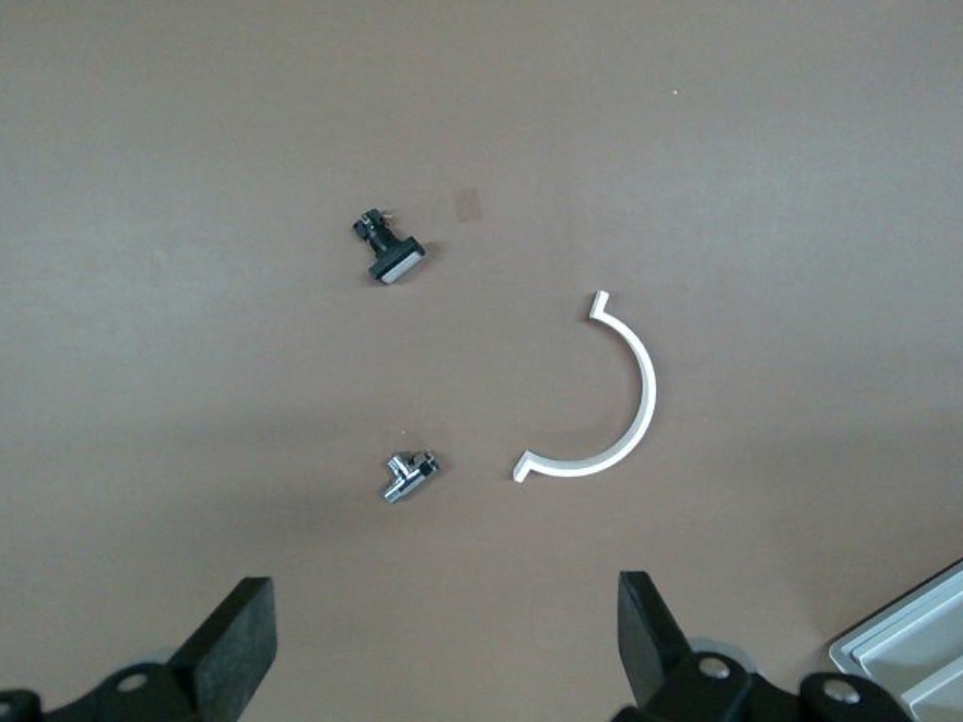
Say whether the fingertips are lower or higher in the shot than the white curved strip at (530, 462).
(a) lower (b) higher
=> a
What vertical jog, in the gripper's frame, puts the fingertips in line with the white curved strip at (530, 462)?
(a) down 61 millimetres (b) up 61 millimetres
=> a
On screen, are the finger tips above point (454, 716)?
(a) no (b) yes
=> b
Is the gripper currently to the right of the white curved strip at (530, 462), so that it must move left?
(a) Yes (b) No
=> b
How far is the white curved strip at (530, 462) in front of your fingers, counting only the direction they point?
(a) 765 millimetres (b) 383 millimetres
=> b
